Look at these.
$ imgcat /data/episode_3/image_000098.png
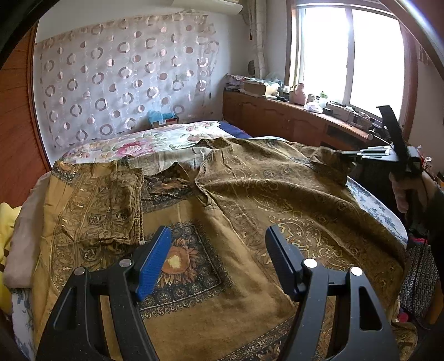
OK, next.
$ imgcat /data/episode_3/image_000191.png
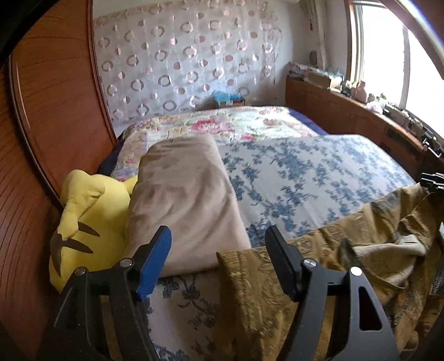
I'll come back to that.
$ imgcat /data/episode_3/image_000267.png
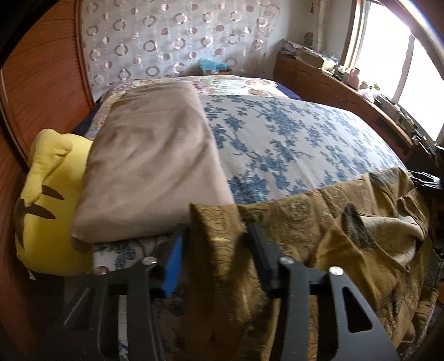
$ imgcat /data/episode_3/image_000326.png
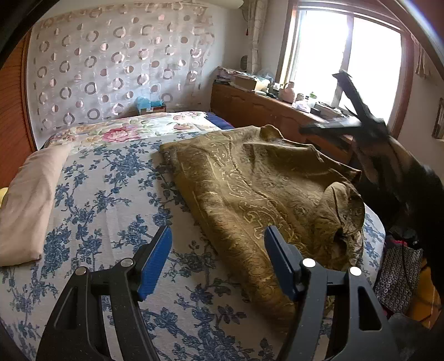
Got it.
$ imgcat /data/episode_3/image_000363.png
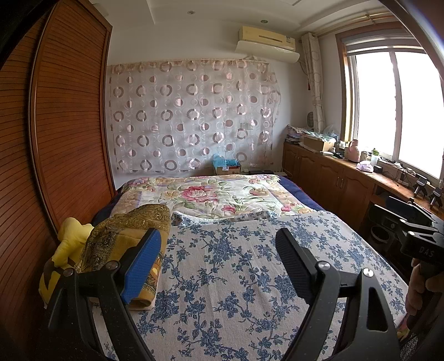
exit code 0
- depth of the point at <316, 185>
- 168 cm
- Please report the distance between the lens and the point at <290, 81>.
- 189 cm
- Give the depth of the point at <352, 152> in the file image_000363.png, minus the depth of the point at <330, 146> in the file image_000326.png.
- 24 cm
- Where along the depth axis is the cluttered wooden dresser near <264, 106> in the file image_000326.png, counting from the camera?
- 152 cm
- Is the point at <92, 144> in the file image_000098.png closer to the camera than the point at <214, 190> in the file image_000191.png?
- nope
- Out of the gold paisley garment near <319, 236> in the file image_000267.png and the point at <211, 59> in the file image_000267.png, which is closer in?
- the gold paisley garment near <319, 236> in the file image_000267.png
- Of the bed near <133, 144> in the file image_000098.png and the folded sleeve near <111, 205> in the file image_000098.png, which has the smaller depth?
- the folded sleeve
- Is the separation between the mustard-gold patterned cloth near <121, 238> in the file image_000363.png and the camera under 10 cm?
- nope
